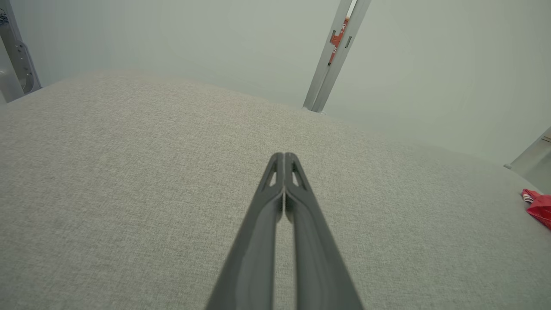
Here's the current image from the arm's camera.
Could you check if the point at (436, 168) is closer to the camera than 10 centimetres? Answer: No
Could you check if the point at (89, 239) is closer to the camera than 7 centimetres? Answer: No
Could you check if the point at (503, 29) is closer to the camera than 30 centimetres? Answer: No
